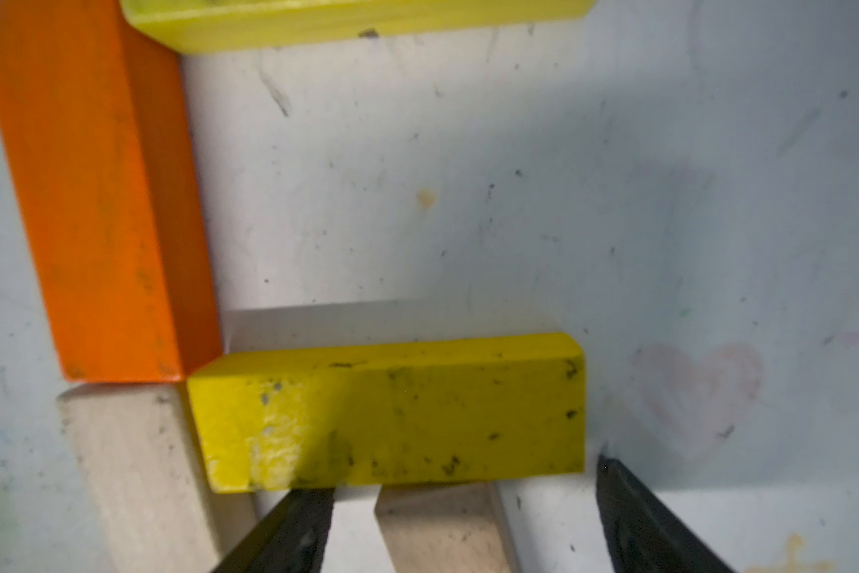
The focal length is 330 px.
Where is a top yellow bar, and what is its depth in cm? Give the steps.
Pixel: (199, 16)
Opposite edges: (125, 15), (583, 15)
Span in pixels = 583 − 125 = 458 px
Physical span ≈ 8.8 cm
Distance = focal length × physical span ÷ span in pixels = 330 × 8.8 ÷ 458 = 6.3 cm
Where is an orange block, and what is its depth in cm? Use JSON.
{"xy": [83, 82], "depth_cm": 6.4}
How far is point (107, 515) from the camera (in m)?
0.084
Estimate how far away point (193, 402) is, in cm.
7.7
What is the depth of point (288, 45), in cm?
7.3
